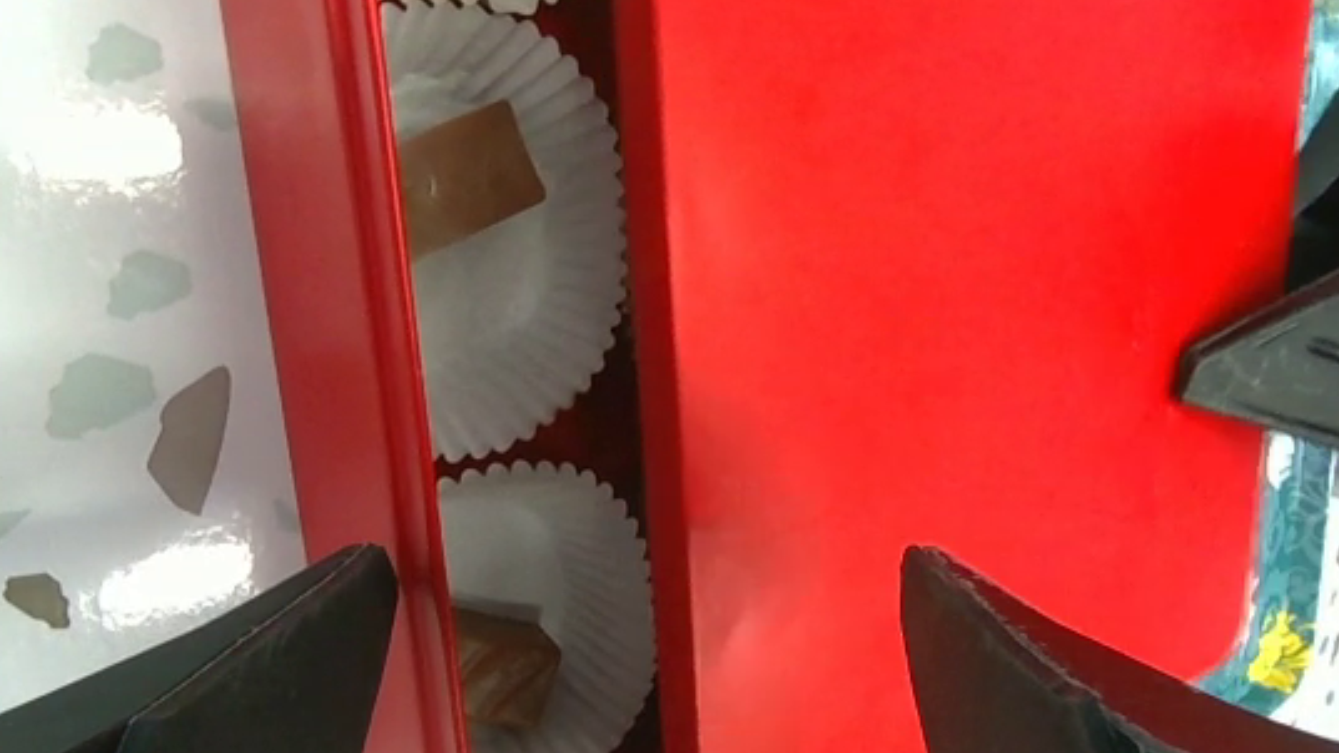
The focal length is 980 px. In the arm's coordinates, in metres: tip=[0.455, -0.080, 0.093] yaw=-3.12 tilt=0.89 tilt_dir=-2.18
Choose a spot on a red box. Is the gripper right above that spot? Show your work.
Red box: at (961, 61)
Where the gripper would land: (489, 492)
Offset right in the picture ≈ 0.074 m
Offset up in the picture ≈ 0.083 m
Picture right, in the arm's axes = (cos(yaw), sin(yaw)) = (cos(-3.12), sin(-3.12)) = (-1.000, -0.022)
Picture up, in the arm's axes = (-sin(yaw), cos(yaw)) = (0.022, -1.000)
Move = offset right · picture right + offset up · picture up = 0.074 · (-1.000, -0.022) + 0.083 · (0.022, -1.000) = (-0.072, -0.085) m
New position = tip + move = (0.455, -0.080) + (-0.072, -0.085) = (0.383, -0.165) m
Length of the move = √((-0.072)² + (-0.085)²) = 0.111 m
Lined up (within 0.02 m)? 0.111 ≥ 0.02, so no
